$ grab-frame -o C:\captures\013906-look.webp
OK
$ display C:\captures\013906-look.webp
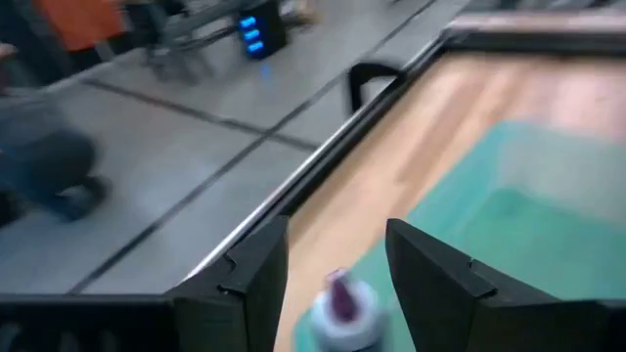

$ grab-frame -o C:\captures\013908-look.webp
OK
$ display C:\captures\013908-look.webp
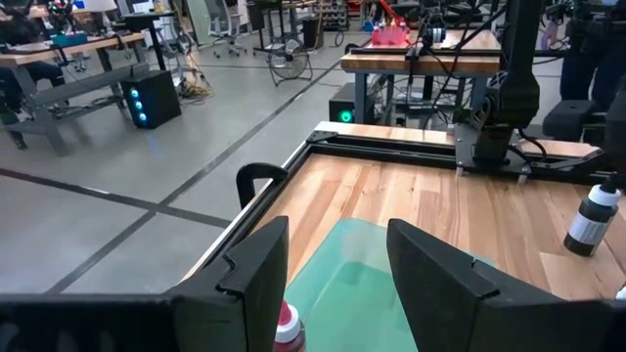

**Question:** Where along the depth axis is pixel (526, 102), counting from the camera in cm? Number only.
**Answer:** 52

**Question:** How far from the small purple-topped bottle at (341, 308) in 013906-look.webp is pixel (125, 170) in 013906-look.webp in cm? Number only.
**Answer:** 245

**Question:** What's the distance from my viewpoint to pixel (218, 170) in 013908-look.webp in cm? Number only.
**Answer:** 245

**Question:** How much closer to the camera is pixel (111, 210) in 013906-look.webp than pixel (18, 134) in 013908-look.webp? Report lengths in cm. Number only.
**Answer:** 108

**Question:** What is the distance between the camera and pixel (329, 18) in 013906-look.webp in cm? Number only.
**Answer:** 400

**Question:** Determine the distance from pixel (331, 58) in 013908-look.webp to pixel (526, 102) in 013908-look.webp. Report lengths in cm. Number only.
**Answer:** 514

